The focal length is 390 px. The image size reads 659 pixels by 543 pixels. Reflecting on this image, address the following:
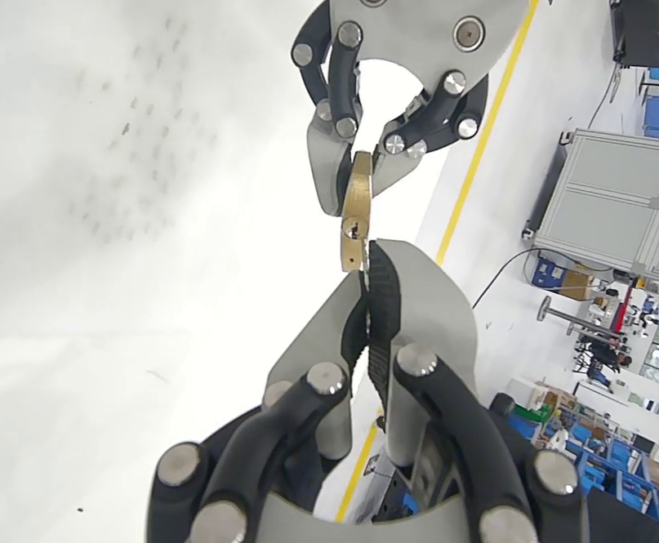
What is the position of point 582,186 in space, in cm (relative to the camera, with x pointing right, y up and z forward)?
(180.7, 60.7, 264.1)

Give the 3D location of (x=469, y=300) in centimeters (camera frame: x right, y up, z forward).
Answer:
(93.3, -18.5, 252.5)

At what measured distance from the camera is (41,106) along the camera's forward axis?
0.21 metres

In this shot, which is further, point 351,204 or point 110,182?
point 110,182

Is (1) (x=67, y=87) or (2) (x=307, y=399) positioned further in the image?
(1) (x=67, y=87)

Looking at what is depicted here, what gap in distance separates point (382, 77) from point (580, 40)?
3.04 m

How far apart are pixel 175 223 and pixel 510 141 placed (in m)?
2.36

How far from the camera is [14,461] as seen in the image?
0.27 m

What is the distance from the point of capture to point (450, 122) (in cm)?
16.9

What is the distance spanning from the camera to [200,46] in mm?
258

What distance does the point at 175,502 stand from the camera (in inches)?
2.83

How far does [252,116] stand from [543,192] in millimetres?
3145

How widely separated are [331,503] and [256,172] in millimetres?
2150

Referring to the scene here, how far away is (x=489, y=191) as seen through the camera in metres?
2.21

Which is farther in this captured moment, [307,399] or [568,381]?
[568,381]

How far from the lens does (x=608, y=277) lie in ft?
8.95

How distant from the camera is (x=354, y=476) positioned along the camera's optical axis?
213.2cm
